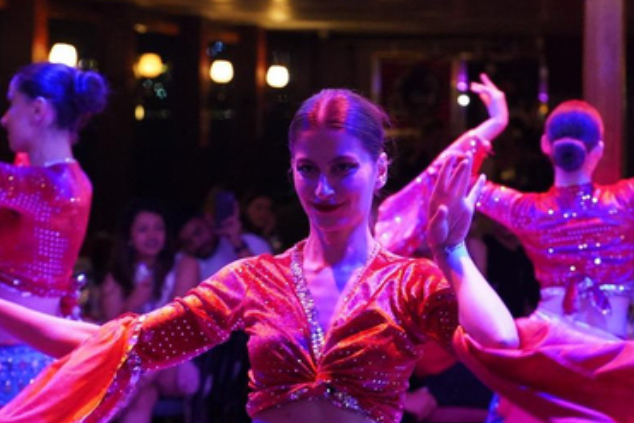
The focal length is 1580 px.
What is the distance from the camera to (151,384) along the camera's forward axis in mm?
6690

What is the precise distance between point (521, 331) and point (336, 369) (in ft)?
1.12

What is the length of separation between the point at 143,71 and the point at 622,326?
1130 centimetres

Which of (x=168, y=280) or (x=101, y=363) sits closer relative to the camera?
(x=101, y=363)

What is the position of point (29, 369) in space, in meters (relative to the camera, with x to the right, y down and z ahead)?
(-0.73, 0.40, 4.07)

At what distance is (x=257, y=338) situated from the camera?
8.47 feet

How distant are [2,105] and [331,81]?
630 centimetres

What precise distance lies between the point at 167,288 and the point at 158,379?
0.40m

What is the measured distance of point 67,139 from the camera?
422cm

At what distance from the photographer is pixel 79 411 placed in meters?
2.78

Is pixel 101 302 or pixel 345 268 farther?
pixel 101 302

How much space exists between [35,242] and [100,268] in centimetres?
501

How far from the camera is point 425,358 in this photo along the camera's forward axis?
3.22 m

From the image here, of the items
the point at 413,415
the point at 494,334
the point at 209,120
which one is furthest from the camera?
the point at 209,120

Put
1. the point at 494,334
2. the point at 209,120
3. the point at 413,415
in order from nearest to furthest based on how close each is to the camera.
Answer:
the point at 494,334 < the point at 413,415 < the point at 209,120

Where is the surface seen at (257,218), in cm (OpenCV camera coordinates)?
(-34, 4, 915)

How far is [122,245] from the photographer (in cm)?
688

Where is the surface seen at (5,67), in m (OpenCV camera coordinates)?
(-2.51, -1.17, 12.93)

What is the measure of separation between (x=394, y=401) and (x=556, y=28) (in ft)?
49.3

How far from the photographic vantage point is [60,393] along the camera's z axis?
2789 millimetres

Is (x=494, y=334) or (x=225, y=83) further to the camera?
(x=225, y=83)

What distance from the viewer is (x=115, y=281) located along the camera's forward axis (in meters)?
6.87

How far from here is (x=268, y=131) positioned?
18571mm
